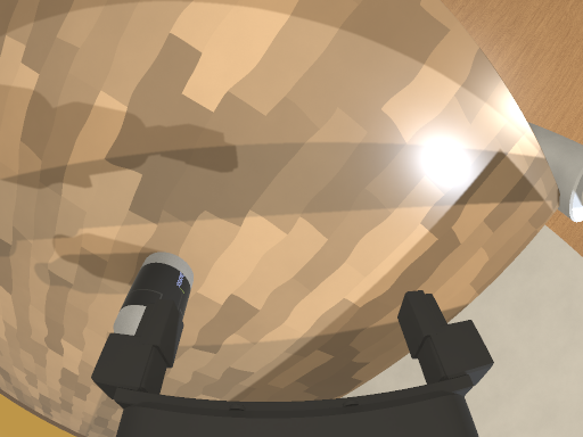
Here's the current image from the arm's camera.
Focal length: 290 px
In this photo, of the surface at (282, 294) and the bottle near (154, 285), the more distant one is the surface at (282, 294).
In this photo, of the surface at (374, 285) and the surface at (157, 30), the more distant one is the surface at (374, 285).
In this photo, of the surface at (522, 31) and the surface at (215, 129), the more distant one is the surface at (522, 31).
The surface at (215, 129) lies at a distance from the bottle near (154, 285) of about 12.1 cm.
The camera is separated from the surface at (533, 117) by 79.7 cm.
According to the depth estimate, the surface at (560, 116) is 79.0 cm from the camera.
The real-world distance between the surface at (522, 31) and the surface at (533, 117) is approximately 33.4 cm.
